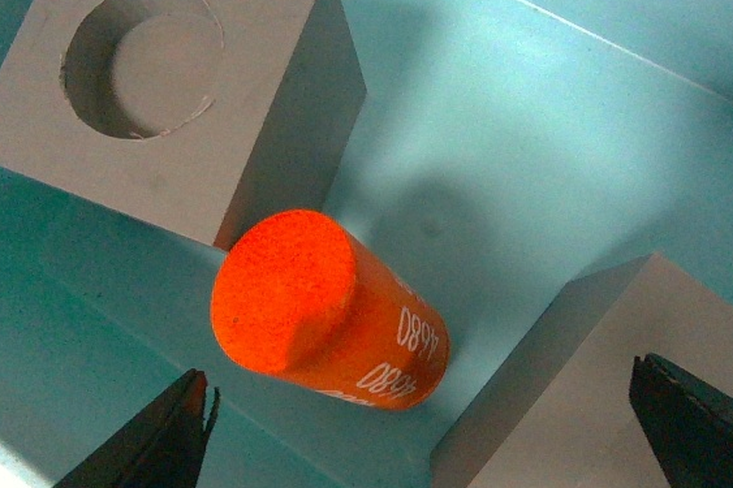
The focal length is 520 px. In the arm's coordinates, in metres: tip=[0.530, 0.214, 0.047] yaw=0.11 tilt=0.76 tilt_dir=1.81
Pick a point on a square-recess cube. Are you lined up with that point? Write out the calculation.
Square-recess cube: pixel (591, 409)
Spot straight below the gripper: (403, 374)
Gap right in the picture ≈ 0.046 m
Gap up in the picture ≈ -0.008 m
Picture right, in the arm's axes = (cos(yaw), sin(yaw)) = (cos(0.11), sin(0.11)) = (0.994, 0.110)
Picture up, in the arm's axes = (-sin(yaw), cos(yaw)) = (-0.110, 0.994)
Move = gap right · picture right + gap up · picture up = 0.046 · (0.994, 0.110) + (-0.008) · (-0.110, 0.994) = (0.047, -0.003) m
New position = tip + move = (0.530, 0.214) + (0.047, -0.003) = (0.577, 0.211) m
Distance to move = √(0.047² + (-0.003)²) = 0.047 m
Lined up (within 0.02 m)? 0.047 ≥ 0.02, so no
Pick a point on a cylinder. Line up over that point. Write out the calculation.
Cylinder: pixel (324, 316)
Spot straight below the gripper: (403, 374)
Gap right in the picture ≈ -0.016 m
Gap up in the picture ≈ 0.012 m
Picture right, in the arm's axes = (cos(yaw), sin(yaw)) = (cos(0.11), sin(0.11)) = (0.994, 0.110)
Picture up, in the arm's axes = (-sin(yaw), cos(yaw)) = (-0.110, 0.994)
Move = gap right · picture right + gap up · picture up = -0.016 · (0.994, 0.110) + 0.012 · (-0.110, 0.994) = (-0.017, 0.010) m
New position = tip + move = (0.530, 0.214) + (-0.017, 0.010) = (0.513, 0.224) m
Distance to move = √((-0.017)² + 0.010²) = 0.01972 m
Lined up already (within 0.02 m)? 0.01972 < 0.02, so yes
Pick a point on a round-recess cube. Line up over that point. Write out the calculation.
Round-recess cube: pixel (176, 83)
Spot straight below the gripper: (403, 374)
Gap right in the picture ≈ -0.072 m
Gap up in the picture ≈ 0.089 m
Picture right, in the arm's axes = (cos(yaw), sin(yaw)) = (cos(0.11), sin(0.11)) = (0.994, 0.110)
Picture up, in the arm's axes = (-sin(yaw), cos(yaw)) = (-0.110, 0.994)
Move = gap right · picture right + gap up · picture up = -0.072 · (0.994, 0.110) + 0.089 · (-0.110, 0.994) = (-0.081, 0.081) m
New position = tip + move = (0.530, 0.214) + (-0.081, 0.081) = (0.449, 0.295) m
Distance to move = √((-0.081)² + 0.081²) = 0.115 m
Lined up already (within 0.02 m)? 0.115 ≥ 0.02, so no
